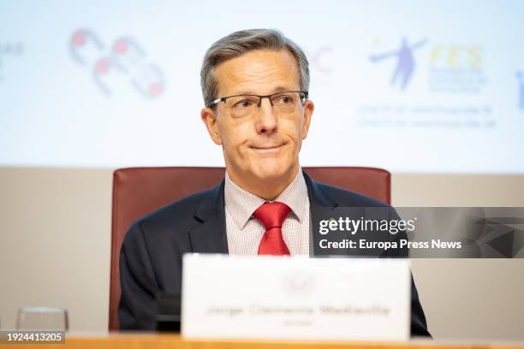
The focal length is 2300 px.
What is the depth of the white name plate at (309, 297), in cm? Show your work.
Edges: (181, 296), (410, 300)
Real span ~ 29.3 cm
Span in the image = sqrt((410 - 181)**2 + (300 - 296)**2) = 229 px
Depth = focal length * real span / span in the image = 2300 * 29.3 / 229 = 294.3 cm
